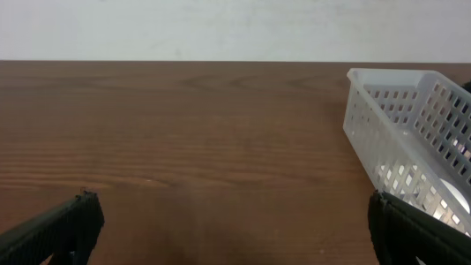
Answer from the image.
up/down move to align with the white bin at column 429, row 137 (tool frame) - Down by 13 cm.
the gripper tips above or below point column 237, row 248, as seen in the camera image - Above.
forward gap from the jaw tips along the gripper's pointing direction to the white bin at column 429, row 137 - 25 cm.
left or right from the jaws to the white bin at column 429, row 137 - Right.
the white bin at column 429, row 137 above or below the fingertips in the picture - Above.
